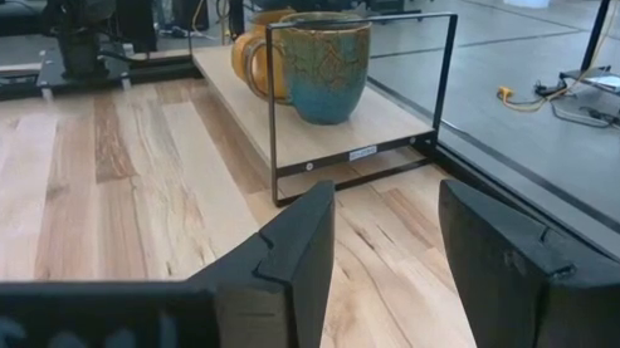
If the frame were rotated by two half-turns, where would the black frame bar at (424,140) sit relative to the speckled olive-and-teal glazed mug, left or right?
right

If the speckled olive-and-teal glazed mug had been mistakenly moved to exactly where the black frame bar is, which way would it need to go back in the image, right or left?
left

